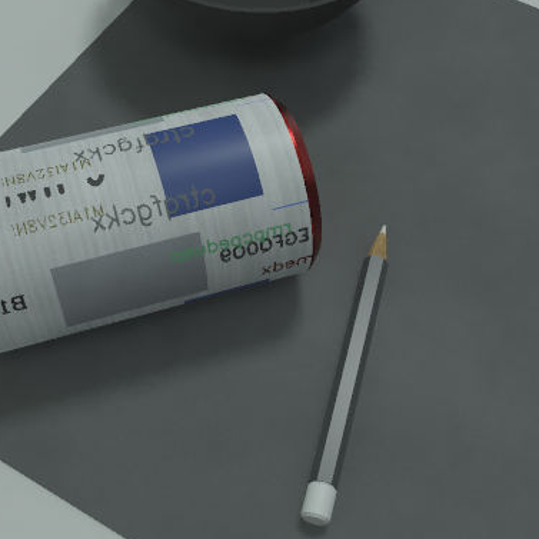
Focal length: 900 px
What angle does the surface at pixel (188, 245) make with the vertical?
roughly 33°
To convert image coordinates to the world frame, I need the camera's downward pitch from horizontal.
roughly 58°
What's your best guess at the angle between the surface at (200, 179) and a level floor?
roughly 21°
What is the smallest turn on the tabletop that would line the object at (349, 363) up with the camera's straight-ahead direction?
roughly 11°
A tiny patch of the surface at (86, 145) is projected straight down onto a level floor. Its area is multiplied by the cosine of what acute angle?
roughly 23°
